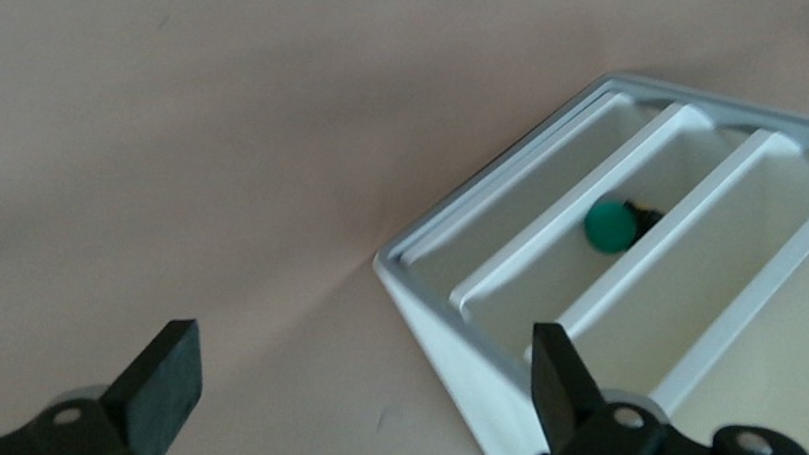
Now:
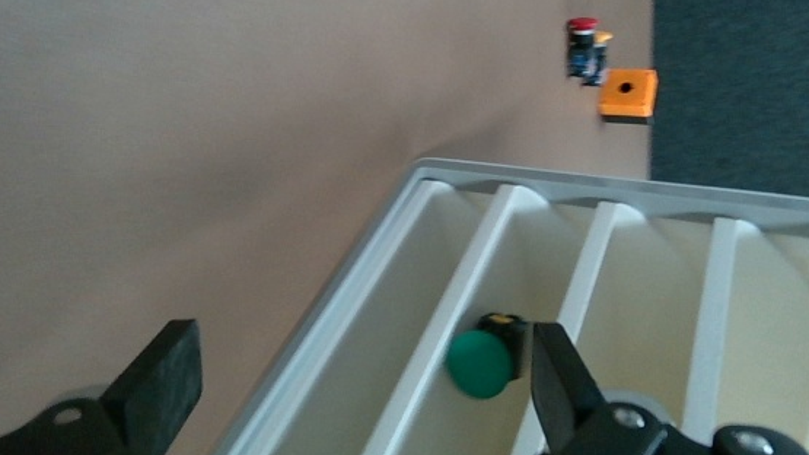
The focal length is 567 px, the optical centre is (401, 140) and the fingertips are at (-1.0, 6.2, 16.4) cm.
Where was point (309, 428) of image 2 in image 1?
[472, 237]
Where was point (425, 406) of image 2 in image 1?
[559, 241]
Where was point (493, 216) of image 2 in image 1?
[654, 125]
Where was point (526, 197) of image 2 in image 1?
[692, 116]
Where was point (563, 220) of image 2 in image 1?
[724, 142]
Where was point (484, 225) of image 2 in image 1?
[644, 130]
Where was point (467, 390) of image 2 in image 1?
[595, 243]
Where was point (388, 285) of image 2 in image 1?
[557, 162]
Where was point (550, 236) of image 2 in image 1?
[711, 156]
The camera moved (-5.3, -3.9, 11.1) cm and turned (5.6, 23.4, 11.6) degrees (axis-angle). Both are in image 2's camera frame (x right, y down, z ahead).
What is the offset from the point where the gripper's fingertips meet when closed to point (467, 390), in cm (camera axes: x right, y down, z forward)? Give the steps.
Same point in image 1: (595, 243)
Lens distortion: small
With the camera's turn undone = (595, 243) rotated by (-5.6, -23.4, -11.6) degrees = (380, 277)
Disparity in y = 277 - 390 = -113 px
Pixels from centre = 277 - 140 = 137 px
Depth = (focal length · move down - pixels from centre · move ahead) / disparity = (567 · (-3.9) - 137 · 11.1) / (-113) = (-2211.3 - 1520.7) / (-113) = -3732 / (-113) = 33.0 cm
Right of the camera = (x - centre x) · depth / focal length = (467 - 401) · 33.0 / 567 = 3.8 cm
Down from the camera = (y - centre y) · depth / focal length = (390 - 140) · 33.0 / 567 = 14.6 cm
Offset = (right, down, depth) - fingertips = (3.8, 14.6, 33.0) - (-1.0, 6.2, 16.4) = (4.8, 8.4, 16.6) cm
Would the fingertips close on that exact spot? no
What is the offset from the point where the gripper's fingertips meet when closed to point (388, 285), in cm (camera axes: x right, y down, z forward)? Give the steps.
Same point in image 1: (557, 162)
Lens distortion: small
With the camera's turn undone = (557, 162) rotated by (-5.6, -23.4, -11.6) degrees = (330, 209)
Disparity in y = 209 - 285 = -76 px
Pixels from centre = 209 - 140 = 69 px
Depth = (focal length · move down - pixels from centre · move ahead) / disparity = (567 · (-3.9) - 69 · 11.1) / (-76) = (-2211.3 - 765.9) / (-76) = -2977.2 / (-76) = 39.2 cm
Right of the camera = (x - centre x) · depth / focal length = (388 - 401) · 39.2 / 567 = -0.9 cm
Down from the camera = (y - centre y) · depth / focal length = (285 - 140) · 39.2 / 567 = 10.0 cm
Offset = (right, down, depth) - fingertips = (-0.9, 10.0, 39.2) - (-1.0, 6.2, 16.4) = (0.1, 3.8, 22.8) cm
Would the fingertips close on that exact spot? no
